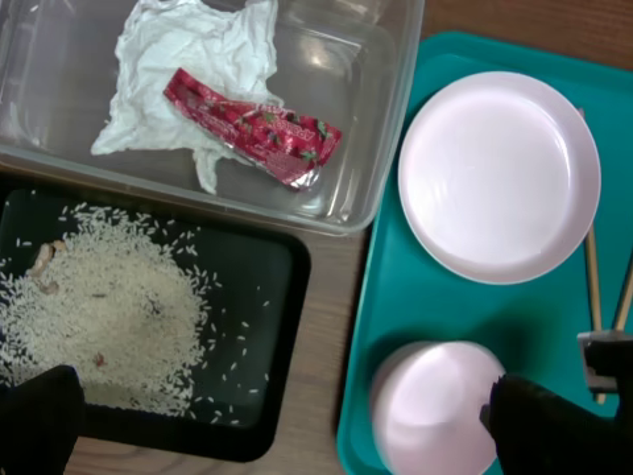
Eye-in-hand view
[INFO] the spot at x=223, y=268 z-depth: 36.7 centimeters
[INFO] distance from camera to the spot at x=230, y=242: 36.8 centimeters
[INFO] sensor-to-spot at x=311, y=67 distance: 37.9 centimeters
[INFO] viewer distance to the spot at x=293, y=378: 37.9 centimeters
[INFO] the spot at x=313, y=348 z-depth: 38.2 centimeters
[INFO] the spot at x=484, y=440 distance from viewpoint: 36.9 centimeters
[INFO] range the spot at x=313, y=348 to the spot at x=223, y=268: 10.7 centimeters
